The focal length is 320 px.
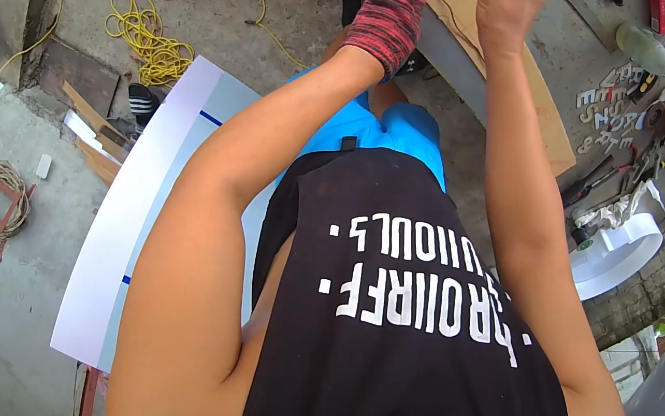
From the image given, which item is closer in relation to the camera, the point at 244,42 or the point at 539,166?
the point at 539,166

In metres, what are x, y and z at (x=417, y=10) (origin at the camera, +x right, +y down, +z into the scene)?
(0.116, -0.266, 0.361)

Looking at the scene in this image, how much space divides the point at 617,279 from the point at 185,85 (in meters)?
2.247

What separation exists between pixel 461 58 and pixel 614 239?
39.28 inches

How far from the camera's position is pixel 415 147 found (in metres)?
0.571

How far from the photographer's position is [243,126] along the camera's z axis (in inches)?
11.75

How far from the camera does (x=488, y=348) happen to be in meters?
0.192

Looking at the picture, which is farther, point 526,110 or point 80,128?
point 80,128

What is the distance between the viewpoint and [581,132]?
0.558 meters

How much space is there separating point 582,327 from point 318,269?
0.257 metres

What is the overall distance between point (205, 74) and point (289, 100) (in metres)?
1.088

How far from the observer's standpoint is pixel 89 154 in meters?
1.127

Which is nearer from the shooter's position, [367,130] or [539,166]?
[539,166]

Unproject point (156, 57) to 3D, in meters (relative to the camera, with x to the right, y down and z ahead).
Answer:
(-0.804, -0.669, 1.167)

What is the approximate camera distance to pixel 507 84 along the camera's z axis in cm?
28.5

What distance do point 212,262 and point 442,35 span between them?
460mm

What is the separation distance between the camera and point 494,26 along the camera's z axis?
260 mm

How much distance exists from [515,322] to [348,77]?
0.313 m

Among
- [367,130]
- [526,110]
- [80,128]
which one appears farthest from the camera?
[80,128]

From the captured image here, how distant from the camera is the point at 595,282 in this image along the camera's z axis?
115.6cm

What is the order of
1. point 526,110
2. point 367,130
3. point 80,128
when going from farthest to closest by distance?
point 80,128
point 367,130
point 526,110

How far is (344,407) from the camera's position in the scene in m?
0.160

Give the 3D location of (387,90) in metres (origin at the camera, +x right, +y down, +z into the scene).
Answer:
(0.199, -0.420, 1.079)
